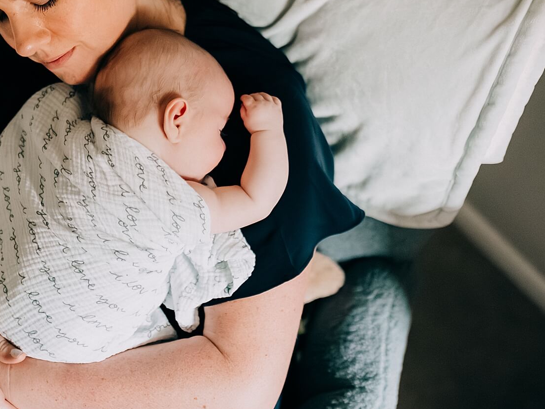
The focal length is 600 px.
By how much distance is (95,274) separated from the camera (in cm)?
72

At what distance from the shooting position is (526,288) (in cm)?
159

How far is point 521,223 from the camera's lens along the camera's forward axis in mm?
1514

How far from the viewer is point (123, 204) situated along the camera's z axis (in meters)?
0.71

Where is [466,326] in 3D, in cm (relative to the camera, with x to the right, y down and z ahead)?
(49, 31, 157)

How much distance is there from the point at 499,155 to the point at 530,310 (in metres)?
0.83

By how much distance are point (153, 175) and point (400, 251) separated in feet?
1.75

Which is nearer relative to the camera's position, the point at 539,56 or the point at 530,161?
the point at 539,56

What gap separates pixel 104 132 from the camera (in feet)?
2.39

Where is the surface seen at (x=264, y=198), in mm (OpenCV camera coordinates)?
(-11, -8, 751)

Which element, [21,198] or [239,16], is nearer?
[21,198]

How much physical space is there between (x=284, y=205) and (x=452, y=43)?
0.31 meters

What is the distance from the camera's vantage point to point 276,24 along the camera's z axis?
3.00 ft

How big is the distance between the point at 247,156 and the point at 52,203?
258mm

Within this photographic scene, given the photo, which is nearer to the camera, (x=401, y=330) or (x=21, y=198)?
(x=21, y=198)

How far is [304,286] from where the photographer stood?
2.80 feet

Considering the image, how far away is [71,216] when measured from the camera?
721 mm

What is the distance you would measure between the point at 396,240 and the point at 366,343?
0.19 m

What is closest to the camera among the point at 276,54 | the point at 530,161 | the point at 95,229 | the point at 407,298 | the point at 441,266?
the point at 95,229

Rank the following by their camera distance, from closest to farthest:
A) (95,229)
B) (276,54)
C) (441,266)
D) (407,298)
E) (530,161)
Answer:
(95,229) < (276,54) < (407,298) < (530,161) < (441,266)

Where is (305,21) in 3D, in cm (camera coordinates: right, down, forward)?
(5, -28, 89)

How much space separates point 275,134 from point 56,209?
0.29m

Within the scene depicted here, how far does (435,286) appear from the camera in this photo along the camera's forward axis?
5.33 ft
